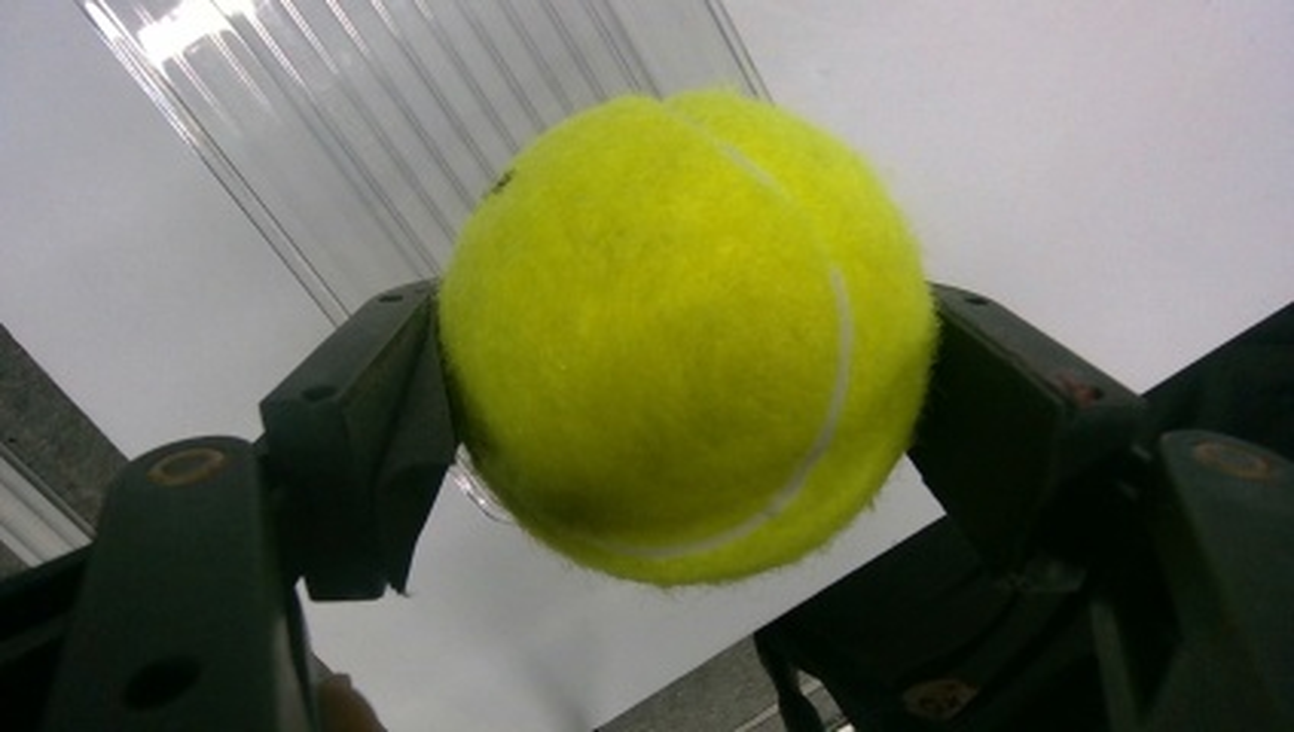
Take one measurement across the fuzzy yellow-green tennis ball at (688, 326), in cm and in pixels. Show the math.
Real size ≈ 5.4 cm
Edge pixels: (639, 98), (742, 575)
Apparent size = √((742 - 639)² + (575 - 98)²) = 488 px
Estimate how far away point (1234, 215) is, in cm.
24.1
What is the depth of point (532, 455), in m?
0.07
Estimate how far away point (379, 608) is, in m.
0.23
